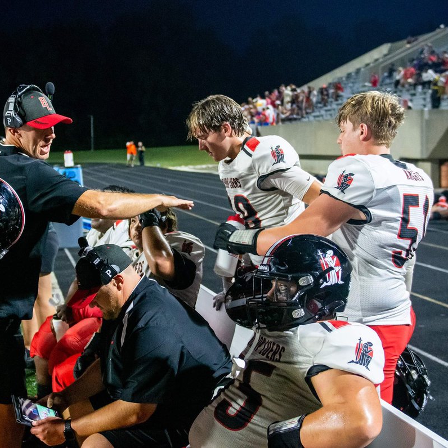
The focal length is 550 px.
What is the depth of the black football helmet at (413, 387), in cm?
278.5
